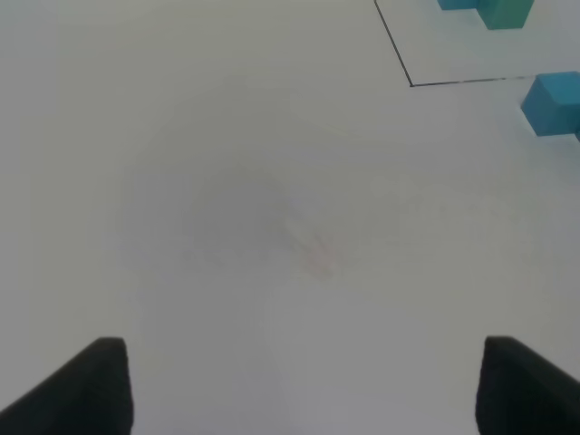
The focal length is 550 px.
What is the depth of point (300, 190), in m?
0.443
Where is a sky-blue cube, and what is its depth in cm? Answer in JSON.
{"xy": [553, 101], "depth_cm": 48.8}
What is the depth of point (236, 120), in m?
0.481
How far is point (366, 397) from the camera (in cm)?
34.8
